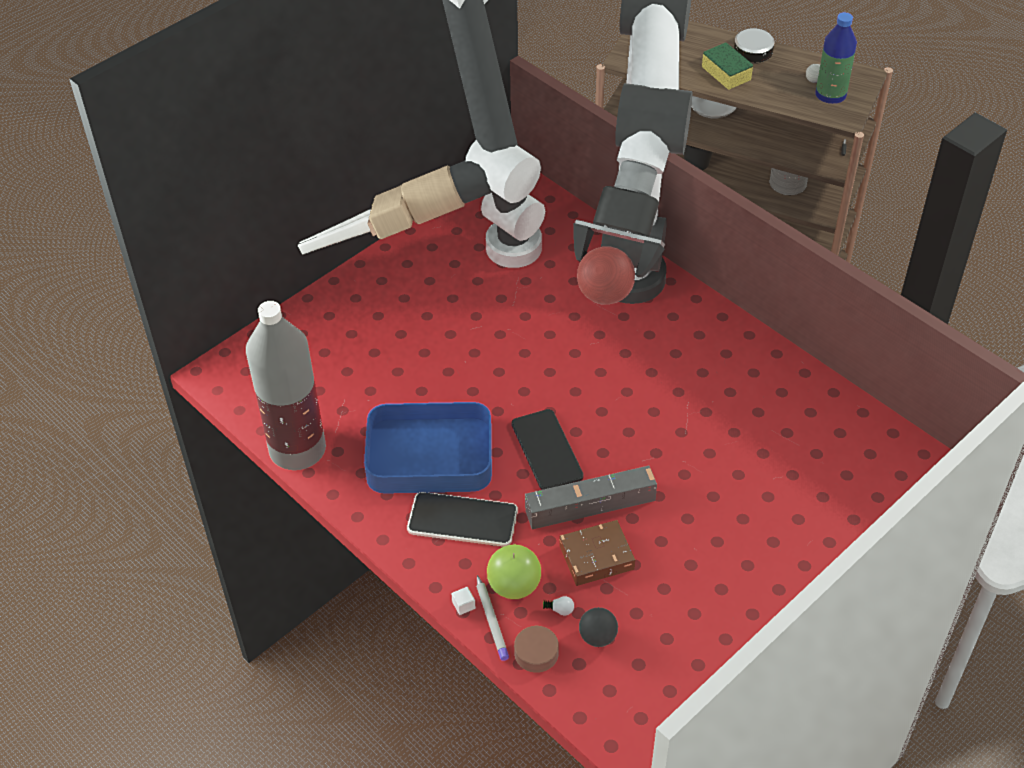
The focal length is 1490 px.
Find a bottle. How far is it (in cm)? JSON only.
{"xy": [285, 390], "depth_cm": 213.0}
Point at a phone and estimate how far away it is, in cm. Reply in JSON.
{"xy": [462, 519], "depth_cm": 219.7}
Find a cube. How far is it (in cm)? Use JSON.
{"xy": [463, 600], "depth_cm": 208.8}
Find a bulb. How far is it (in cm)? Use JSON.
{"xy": [560, 605], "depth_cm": 208.1}
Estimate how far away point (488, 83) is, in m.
2.07
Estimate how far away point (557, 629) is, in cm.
208.3
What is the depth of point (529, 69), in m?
2.56
